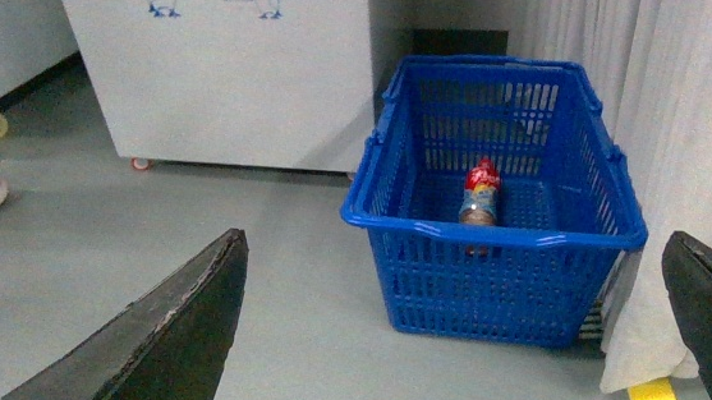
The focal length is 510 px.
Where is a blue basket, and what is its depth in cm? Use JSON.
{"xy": [518, 281], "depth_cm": 61.2}
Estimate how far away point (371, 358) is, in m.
0.69
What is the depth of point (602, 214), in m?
0.63
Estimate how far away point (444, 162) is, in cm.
93.6
